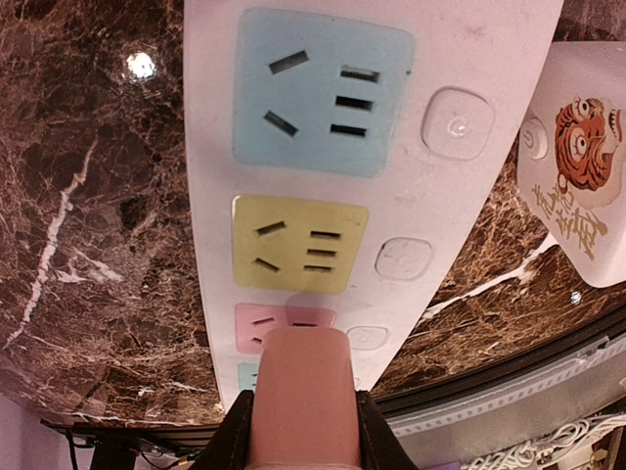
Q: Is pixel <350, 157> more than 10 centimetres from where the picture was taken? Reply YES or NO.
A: NO
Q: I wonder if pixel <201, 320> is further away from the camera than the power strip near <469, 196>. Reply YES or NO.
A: YES
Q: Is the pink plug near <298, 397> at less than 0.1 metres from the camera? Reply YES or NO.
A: YES
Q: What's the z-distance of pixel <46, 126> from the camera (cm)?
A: 9.2 centimetres
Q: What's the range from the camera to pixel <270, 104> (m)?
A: 0.062 metres
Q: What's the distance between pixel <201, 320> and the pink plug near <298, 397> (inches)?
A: 4.0 inches
